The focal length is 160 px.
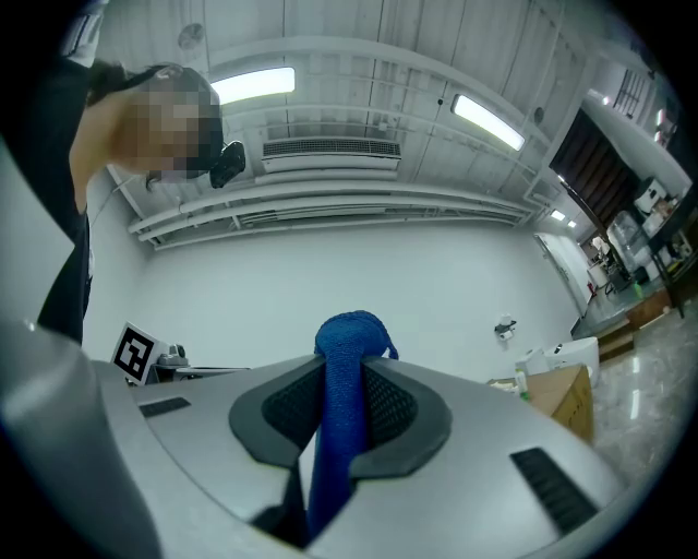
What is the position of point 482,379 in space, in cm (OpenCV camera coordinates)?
(112.9, 86.8, 98.9)

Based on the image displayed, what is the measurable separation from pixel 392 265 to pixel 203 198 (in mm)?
1952

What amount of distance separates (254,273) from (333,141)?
1376 mm

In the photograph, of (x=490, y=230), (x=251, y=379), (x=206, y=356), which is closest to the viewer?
(x=251, y=379)

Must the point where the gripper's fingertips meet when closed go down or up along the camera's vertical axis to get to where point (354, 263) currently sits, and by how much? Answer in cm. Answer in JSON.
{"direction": "up", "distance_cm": 15.7}

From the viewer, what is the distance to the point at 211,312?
1165mm

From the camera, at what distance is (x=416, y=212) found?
1.944 meters

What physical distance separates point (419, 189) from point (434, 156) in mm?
529

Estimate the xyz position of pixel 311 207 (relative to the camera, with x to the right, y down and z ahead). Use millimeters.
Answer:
(-365, -698, 1630)

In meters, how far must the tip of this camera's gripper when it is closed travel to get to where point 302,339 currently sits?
1.155

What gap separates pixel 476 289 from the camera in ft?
4.801

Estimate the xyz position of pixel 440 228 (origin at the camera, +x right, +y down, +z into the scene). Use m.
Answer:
(1.231, -0.603, 1.944)

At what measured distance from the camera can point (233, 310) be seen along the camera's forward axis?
1.203 metres

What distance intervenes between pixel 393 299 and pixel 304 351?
816 millimetres

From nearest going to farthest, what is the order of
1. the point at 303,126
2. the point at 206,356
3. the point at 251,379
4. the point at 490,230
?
1. the point at 251,379
2. the point at 206,356
3. the point at 303,126
4. the point at 490,230

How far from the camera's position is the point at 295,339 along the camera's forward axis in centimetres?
113.1

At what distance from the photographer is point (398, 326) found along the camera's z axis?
1.233m

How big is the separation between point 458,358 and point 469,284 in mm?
803

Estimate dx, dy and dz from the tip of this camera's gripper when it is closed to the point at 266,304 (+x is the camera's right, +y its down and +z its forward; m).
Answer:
(-0.648, 0.189, 1.157)

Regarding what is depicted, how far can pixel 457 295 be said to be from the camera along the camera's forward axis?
4.645 feet

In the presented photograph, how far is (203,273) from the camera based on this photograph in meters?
1.369

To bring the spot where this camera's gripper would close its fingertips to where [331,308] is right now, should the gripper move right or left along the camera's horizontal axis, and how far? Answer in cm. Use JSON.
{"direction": "left", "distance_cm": 11.4}

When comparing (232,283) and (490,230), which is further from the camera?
(490,230)

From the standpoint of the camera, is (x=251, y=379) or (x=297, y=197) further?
(x=297, y=197)

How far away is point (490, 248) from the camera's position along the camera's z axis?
184.9 cm

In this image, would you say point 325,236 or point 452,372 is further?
point 325,236

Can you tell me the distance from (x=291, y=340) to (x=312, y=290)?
0.431 meters
